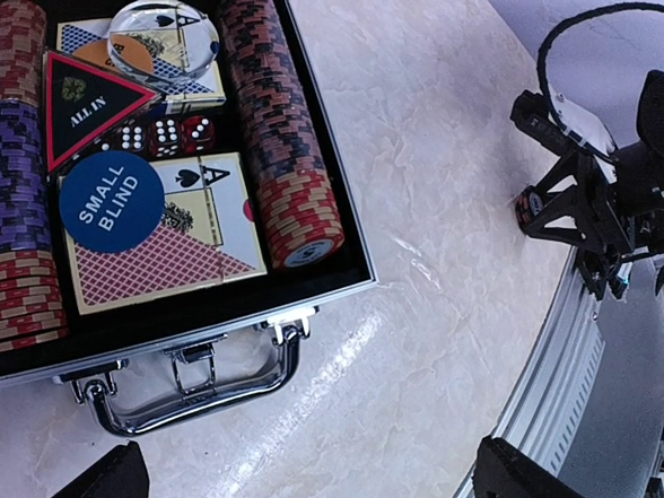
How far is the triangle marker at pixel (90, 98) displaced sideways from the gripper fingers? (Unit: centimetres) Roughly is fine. 10 centimetres left
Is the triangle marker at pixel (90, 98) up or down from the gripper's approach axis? up
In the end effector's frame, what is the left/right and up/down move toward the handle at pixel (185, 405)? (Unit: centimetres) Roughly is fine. 6 centimetres left; 5 centimetres down
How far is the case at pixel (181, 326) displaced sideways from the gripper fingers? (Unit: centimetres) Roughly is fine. 5 centimetres left
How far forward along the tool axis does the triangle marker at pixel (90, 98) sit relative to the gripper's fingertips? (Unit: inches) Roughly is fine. 4 inches
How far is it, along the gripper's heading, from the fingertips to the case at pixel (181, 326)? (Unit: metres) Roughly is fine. 0.08 metres
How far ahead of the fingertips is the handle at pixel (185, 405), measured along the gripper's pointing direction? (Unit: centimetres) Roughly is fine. 7 centimetres
